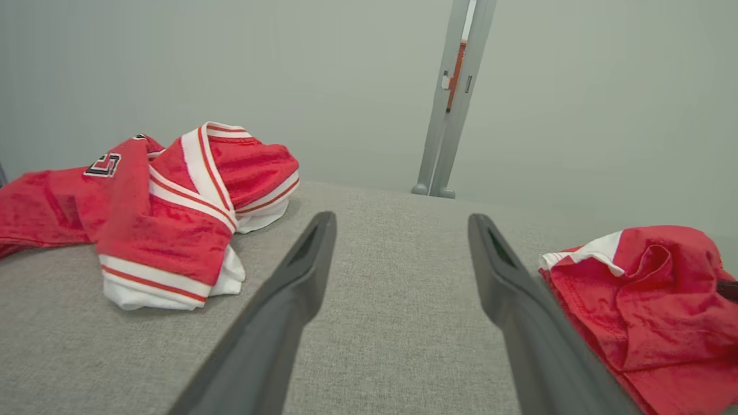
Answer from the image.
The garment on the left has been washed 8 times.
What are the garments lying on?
A grey, fabric-like surface
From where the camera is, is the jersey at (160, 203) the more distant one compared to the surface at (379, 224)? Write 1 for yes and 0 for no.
0
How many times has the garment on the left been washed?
8 times
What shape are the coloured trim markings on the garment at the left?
Long, narrow stripes
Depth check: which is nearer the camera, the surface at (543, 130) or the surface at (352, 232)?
the surface at (352, 232)
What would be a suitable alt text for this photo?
Two crumpled red and white garments lie on a grey surface, seen between the fingers of a gripper.
